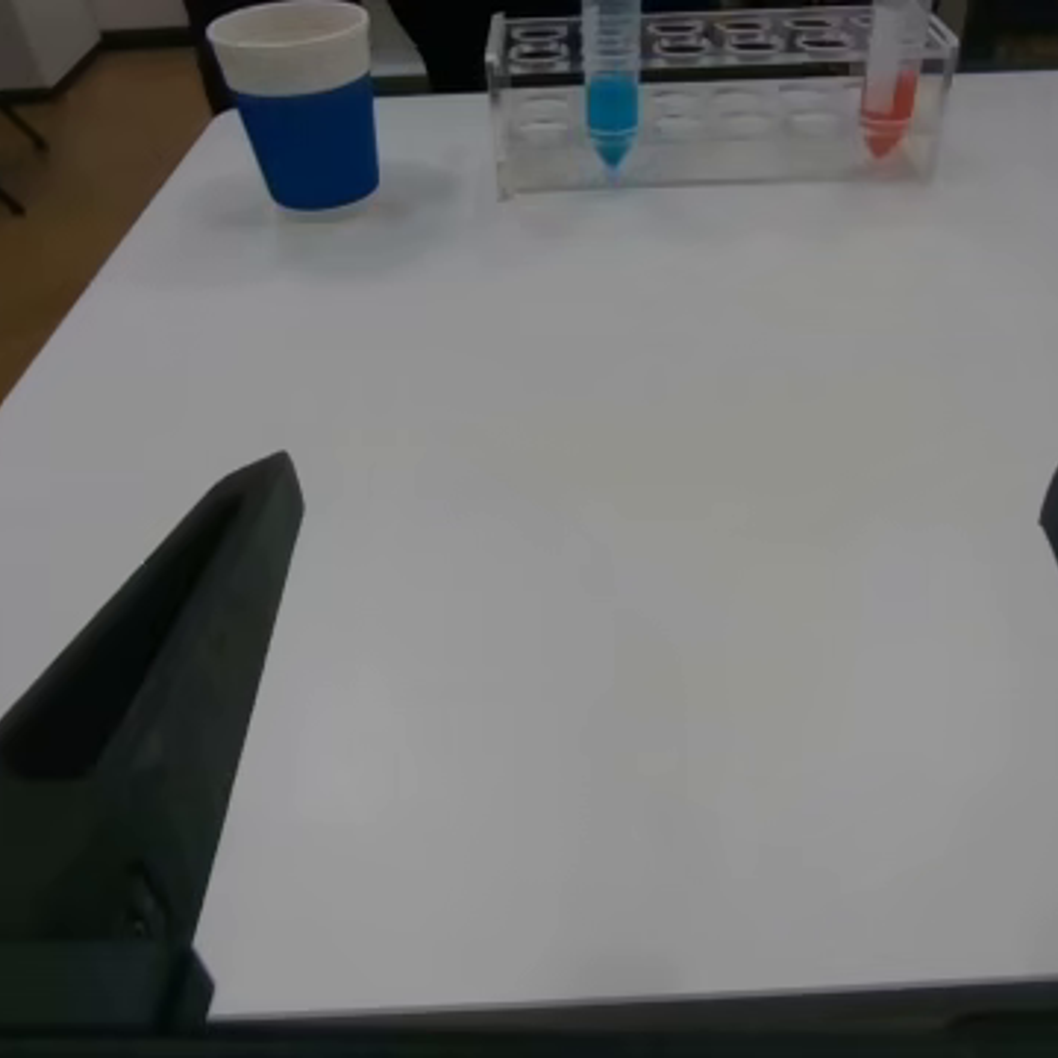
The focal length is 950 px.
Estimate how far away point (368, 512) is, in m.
0.328
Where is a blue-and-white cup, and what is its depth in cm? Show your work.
Location: (315, 130)
Endpoints: (238, 111), (373, 103)
Size in the image = √((373 - 238)² + (111 - 103)²) = 135 px
Real size ≈ 6.5 cm
Distance = focal length · real size / size in the image = 950 · 6.5 / 135 = 45.7 cm
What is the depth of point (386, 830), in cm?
24.0
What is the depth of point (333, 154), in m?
0.476
